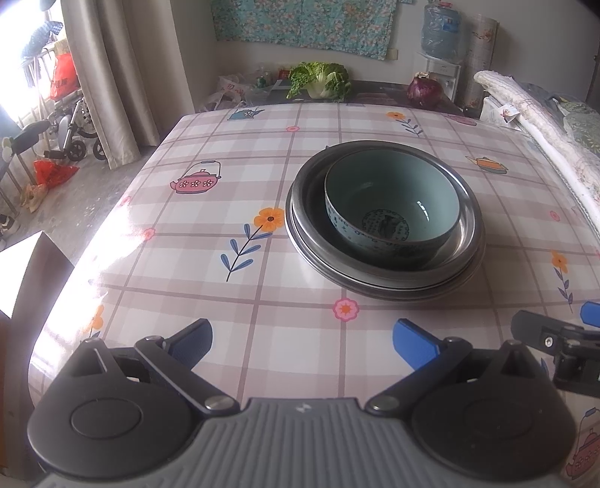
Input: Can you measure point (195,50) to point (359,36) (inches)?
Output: 43.4 inches
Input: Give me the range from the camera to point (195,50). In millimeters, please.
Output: 1299 millimeters
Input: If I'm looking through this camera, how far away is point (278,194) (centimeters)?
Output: 32.2 centimeters
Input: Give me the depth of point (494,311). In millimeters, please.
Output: 214 millimeters
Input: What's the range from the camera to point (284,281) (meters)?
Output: 0.248 meters
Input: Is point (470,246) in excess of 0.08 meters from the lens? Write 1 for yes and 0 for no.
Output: 1
